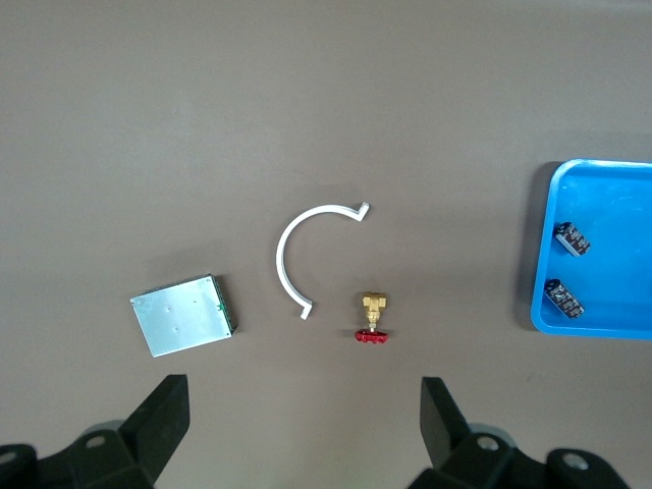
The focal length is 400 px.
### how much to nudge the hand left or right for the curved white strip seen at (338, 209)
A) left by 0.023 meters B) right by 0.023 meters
B

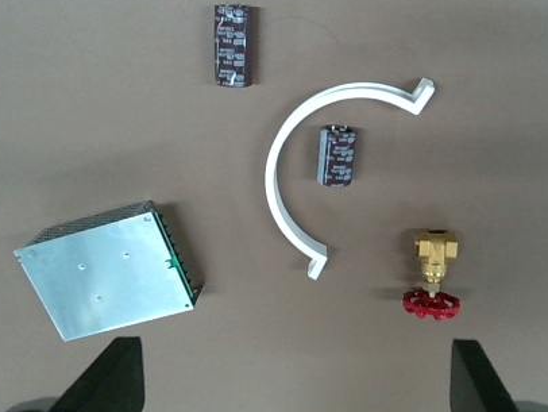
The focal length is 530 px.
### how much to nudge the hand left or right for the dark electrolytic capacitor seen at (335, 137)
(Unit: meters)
right by 0.014 meters

